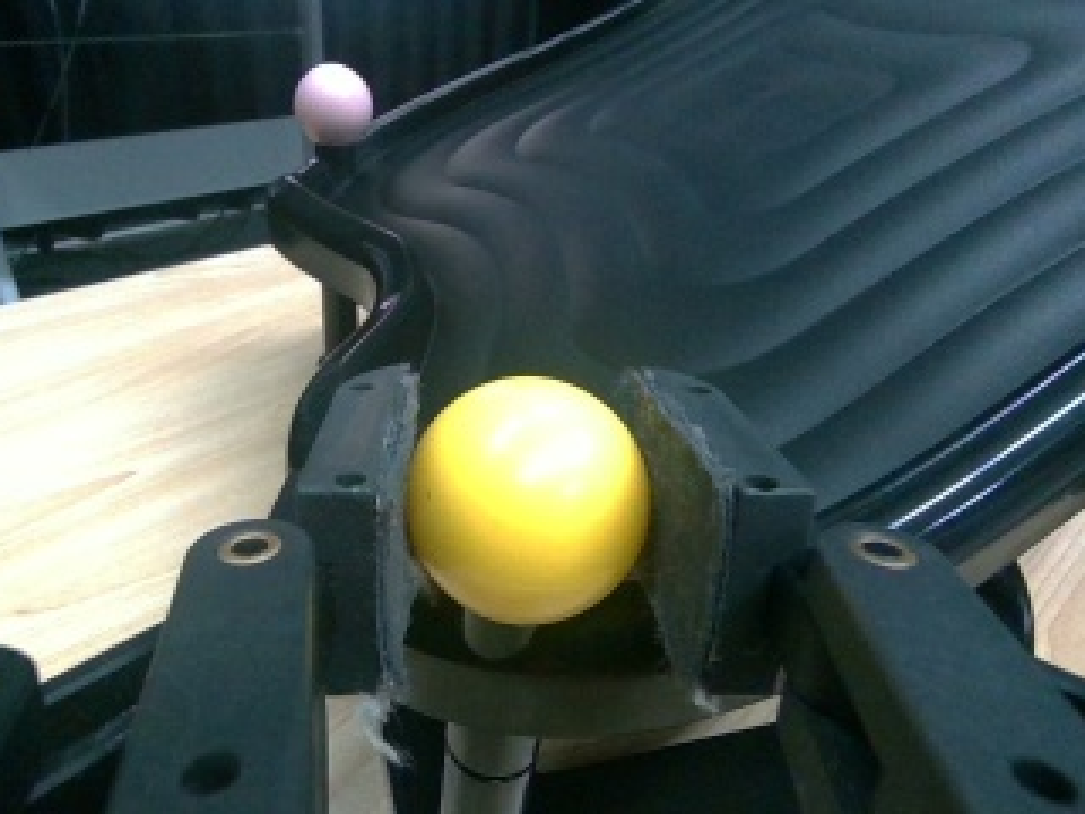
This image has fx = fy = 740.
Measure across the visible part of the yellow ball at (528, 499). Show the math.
Physical size: about 3.1 cm
Edge pixels: (528, 378), (528, 622)
Apparent size = 622 - 378 = 244 px
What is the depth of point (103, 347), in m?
0.382
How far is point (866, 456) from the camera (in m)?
0.129
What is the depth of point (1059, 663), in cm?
23.6
